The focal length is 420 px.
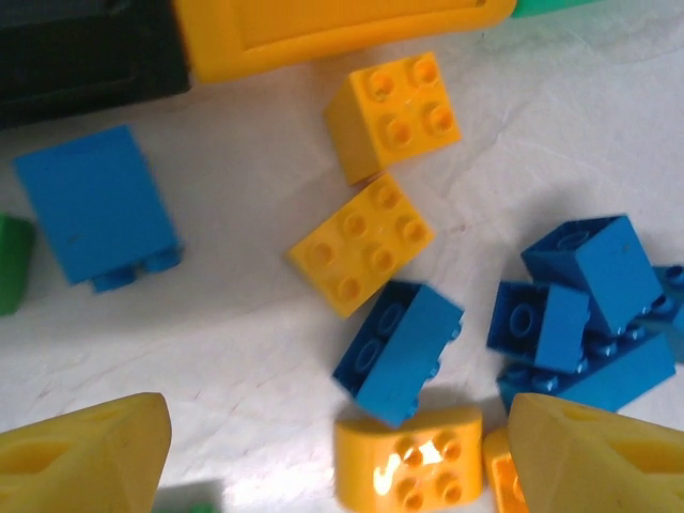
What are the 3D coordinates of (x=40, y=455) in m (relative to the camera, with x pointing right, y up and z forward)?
(-0.050, -0.034, 0.070)

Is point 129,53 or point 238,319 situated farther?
point 238,319

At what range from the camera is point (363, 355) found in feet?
0.529

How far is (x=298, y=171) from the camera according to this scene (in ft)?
0.548

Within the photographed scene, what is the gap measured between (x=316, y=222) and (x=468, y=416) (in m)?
0.102

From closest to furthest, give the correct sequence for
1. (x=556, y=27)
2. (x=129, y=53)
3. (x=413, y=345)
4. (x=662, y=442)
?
(x=662, y=442) < (x=129, y=53) < (x=413, y=345) < (x=556, y=27)

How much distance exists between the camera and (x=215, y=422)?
0.157m

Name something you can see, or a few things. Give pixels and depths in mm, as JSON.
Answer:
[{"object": "blue brick", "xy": [398, 351], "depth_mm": 143}, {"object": "rounded orange brick", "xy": [407, 460], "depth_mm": 156}]

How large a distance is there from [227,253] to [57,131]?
0.235 ft

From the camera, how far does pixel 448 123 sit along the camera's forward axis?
5.53 inches

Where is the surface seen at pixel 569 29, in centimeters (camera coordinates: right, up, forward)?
(11.3, 11.1, 20.2)

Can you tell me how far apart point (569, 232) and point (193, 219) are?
162 millimetres

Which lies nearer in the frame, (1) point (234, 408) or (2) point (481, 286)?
(1) point (234, 408)

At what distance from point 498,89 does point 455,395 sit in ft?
0.459

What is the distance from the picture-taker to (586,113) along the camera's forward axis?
204 millimetres

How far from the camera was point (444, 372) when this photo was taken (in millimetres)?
182

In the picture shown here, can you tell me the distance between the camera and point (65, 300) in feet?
0.476

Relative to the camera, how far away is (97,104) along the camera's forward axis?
12.3 cm
